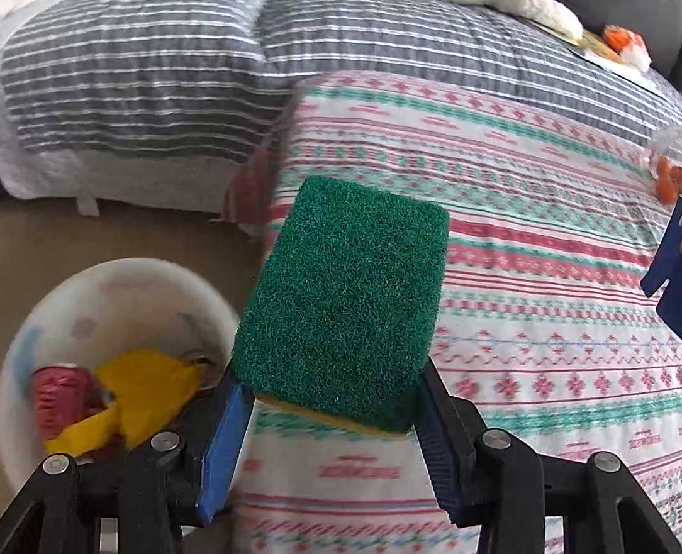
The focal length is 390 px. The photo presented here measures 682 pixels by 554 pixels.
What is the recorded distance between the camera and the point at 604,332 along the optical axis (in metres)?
0.25

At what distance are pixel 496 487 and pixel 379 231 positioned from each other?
0.09 metres

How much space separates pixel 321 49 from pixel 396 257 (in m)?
0.38

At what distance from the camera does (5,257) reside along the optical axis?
1.772ft

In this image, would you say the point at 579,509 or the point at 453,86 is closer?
the point at 579,509

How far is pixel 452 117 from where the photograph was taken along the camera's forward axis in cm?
37.4

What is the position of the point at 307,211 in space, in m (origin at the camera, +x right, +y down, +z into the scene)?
(-0.012, -0.023, 0.133)

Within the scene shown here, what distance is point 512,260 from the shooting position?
0.28 metres

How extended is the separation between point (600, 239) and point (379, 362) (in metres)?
0.32

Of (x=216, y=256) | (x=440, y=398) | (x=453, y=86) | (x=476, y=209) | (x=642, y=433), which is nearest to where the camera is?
(x=440, y=398)

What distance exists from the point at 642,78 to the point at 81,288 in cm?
90.6

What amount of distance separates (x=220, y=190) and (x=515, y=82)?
452 mm

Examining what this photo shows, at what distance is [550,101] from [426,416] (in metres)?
0.50

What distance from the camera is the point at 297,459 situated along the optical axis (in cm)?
18.3

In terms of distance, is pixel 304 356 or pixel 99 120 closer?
pixel 304 356

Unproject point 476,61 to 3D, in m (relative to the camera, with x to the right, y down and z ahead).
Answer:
(0.175, -0.274, 0.417)

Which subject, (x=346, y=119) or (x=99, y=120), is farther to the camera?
(x=99, y=120)

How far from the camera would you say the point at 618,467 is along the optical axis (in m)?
0.06

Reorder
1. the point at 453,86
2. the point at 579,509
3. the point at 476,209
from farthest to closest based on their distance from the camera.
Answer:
the point at 453,86 > the point at 476,209 > the point at 579,509

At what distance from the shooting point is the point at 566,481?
66 mm

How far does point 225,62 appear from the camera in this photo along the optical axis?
0.40 m

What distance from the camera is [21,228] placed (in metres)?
0.58

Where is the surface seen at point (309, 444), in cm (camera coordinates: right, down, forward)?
(-1.6, 8.8, 18.9)
